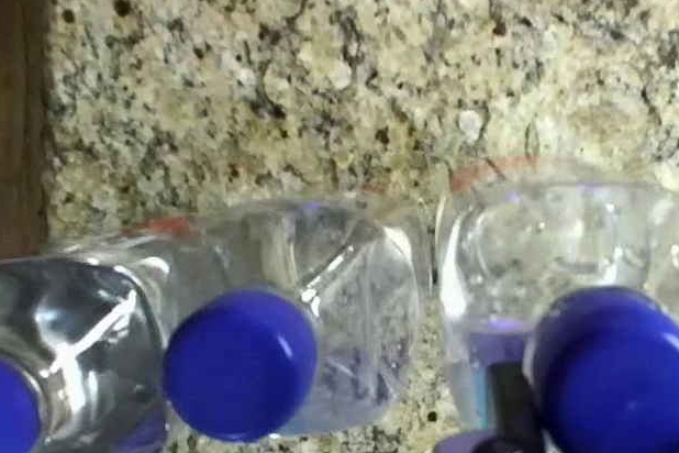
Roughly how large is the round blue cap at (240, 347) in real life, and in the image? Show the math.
Real size: about 3.1 cm
Endpoints: (240, 290), (240, 440)
Size in pixels = 440 - 290 = 150 px
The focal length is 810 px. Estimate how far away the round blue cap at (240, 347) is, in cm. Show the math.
Distance = focal length * real size / size in pixels = 810 * 3.1 / 150 = 16.7 cm
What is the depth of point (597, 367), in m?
0.138
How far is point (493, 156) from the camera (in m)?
0.330
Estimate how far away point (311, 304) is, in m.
0.194
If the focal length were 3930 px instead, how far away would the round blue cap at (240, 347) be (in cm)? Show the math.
Distance = focal length * real size / size in pixels = 3930 * 3.1 / 150 = 81.2 cm
